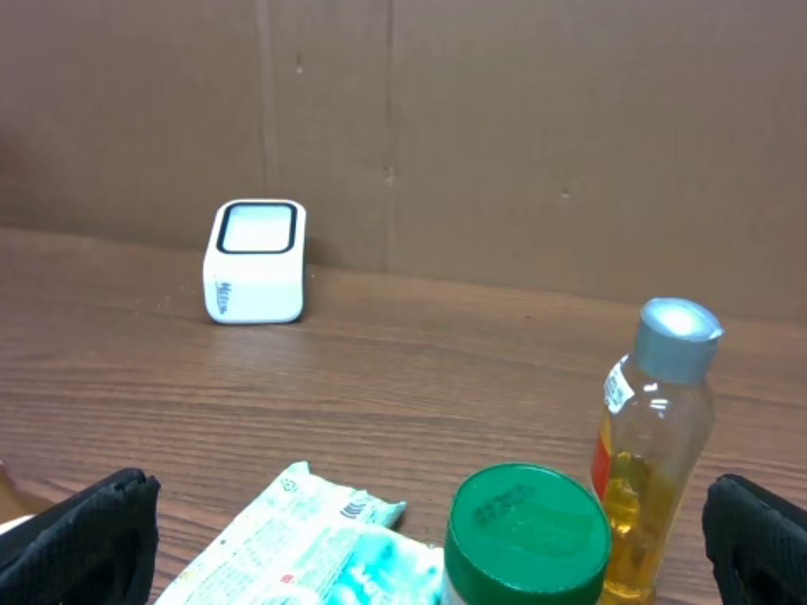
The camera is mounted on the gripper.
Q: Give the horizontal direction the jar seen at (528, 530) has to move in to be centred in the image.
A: left
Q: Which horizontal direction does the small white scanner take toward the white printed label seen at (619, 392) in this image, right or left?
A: right
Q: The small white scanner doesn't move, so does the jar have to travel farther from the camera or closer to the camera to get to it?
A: farther
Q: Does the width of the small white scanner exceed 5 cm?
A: yes
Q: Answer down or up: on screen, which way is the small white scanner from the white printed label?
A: up
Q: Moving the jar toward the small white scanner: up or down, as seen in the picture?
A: up
